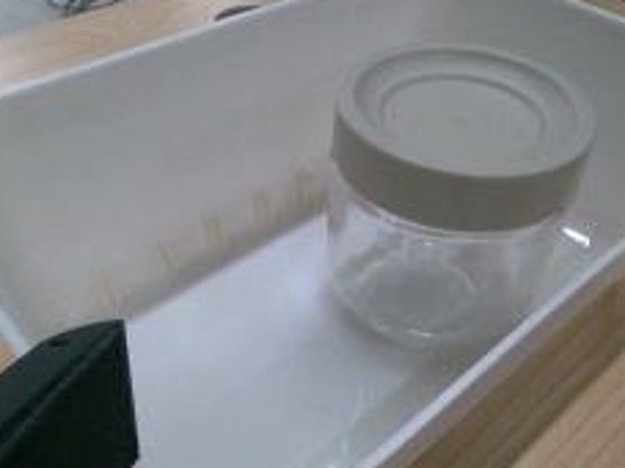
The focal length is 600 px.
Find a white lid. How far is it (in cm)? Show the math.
Position in the image: (463, 133)
Edges: (334, 139), (590, 139)
Size in pixels = 590 − 334 = 256 px
Real size ≈ 7.3 cm
Depth = focal length × real size ÷ size in pixels = 600 × 7.3 ÷ 256 = 17.1 cm
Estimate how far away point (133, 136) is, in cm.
20.5
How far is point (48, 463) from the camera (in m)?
0.071
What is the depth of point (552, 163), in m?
0.160
